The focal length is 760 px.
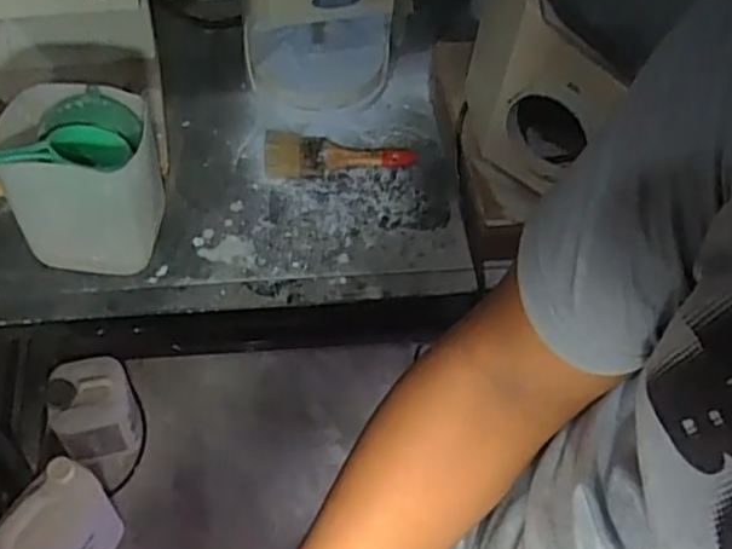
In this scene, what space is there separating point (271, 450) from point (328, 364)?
0.664 ft

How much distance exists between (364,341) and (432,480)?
3.411 feet

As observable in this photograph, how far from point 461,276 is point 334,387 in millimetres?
696

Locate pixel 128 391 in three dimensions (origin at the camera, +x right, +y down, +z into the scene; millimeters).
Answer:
(-434, 214, 1364)

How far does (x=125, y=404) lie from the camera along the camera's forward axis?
53.69 inches

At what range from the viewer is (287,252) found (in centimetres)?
90.6

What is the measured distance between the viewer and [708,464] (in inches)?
12.11

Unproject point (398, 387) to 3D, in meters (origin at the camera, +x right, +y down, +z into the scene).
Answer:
(0.020, 0.069, 0.466)

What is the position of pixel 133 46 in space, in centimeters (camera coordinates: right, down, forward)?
(-31.1, -30.5, 98.9)

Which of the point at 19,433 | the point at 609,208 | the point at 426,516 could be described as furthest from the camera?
the point at 19,433

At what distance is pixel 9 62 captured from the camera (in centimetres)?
96.5

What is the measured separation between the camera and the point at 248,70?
1.08 metres

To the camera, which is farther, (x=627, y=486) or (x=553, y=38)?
(x=553, y=38)

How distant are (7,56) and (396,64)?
1.778 ft

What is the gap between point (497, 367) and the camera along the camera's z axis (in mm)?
434

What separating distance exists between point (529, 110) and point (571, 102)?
7.0 centimetres

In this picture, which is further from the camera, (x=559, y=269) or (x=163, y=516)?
(x=163, y=516)

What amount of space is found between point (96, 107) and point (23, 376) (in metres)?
0.71

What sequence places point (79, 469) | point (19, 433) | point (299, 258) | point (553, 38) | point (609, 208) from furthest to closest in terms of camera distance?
point (19, 433) → point (79, 469) → point (299, 258) → point (553, 38) → point (609, 208)

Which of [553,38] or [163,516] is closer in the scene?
[553,38]

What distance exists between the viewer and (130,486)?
55.69 inches

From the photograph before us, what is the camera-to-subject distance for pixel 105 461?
139.6 cm

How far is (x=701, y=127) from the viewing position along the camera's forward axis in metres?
0.30
